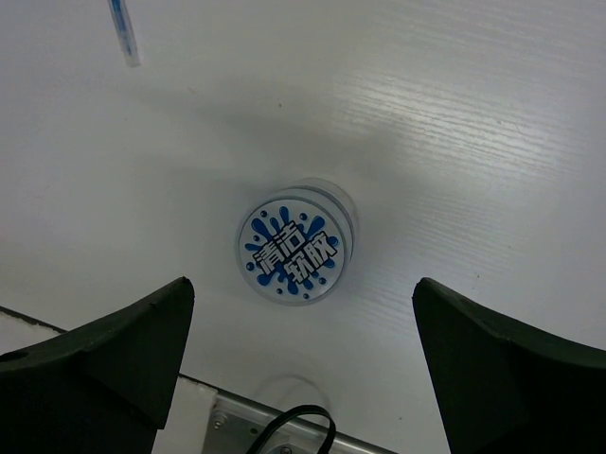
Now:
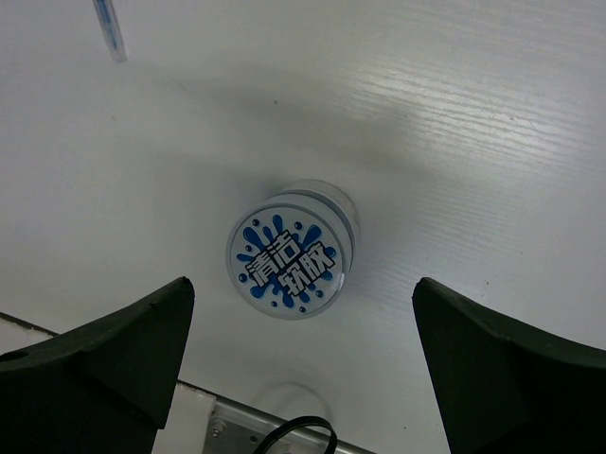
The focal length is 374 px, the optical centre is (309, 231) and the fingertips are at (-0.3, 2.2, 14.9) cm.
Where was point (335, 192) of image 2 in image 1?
[336, 189]
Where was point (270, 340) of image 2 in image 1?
[271, 332]
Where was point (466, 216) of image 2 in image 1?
[458, 212]
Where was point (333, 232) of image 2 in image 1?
[336, 222]
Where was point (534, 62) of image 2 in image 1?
[519, 71]
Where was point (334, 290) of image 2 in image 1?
[336, 277]
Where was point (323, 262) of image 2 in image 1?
[326, 251]
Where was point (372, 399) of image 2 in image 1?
[370, 391]
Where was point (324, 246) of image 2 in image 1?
[327, 235]
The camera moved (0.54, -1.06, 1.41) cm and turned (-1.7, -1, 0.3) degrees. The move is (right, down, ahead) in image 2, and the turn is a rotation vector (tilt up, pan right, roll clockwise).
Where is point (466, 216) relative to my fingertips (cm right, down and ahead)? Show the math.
Same point in image 1: (458, 212)
Lens distortion: small
Without the rotation = (458, 212) rotated by (1.7, 1, -0.3) degrees = (466, 200)
Parallax in y = 200 - 216 = -16 px
Pixels from centre = 200 - 231 = -31 px
Depth = (focal length * move down - pixels from centre * move ahead) / parallax = (374 * (-1.06) - (-31) * 1.41) / (-16) = (-396.44 - (-43.71)) / (-16) = -352.73 / (-16) = 22.0 cm
Right of the camera = (x - centre x) * depth / focal length = (466 - 309) * 22.0 / 374 = 9.2 cm
Down from the camera = (y - centre y) * depth / focal length = (216 - 231) * 22.0 / 374 = -0.9 cm
From the fingertips = (right, down, depth) - fingertips = (9.2, -0.9, 22.0) - (-0.3, 2.2, 14.9) = (9.5, -3.1, 7.1) cm
Between the fingers? no
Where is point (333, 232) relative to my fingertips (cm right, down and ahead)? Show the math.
Same point in image 1: (336, 222)
Lens distortion: small
Without the rotation = (336, 222) rotated by (1.7, 1, -0.3) degrees = (343, 211)
Parallax in y = 211 - 232 = -21 px
Pixels from centre = 211 - 231 = -20 px
Depth = (focal length * move down - pixels from centre * move ahead) / parallax = (374 * (-1.06) - (-20) * 1.41) / (-21) = (-396.44 - (-28.2)) / (-21) = -368.24 / (-21) = 17.5 cm
Right of the camera = (x - centre x) * depth / focal length = (333 - 309) * 17.5 / 374 = 1.1 cm
Down from the camera = (y - centre y) * depth / focal length = (232 - 231) * 17.5 / 374 = 0.0 cm
From the fingertips = (right, down, depth) - fingertips = (1.1, 0.0, 17.5) - (-0.3, 2.2, 14.9) = (1.4, -2.2, 2.6) cm
Between the fingers? no
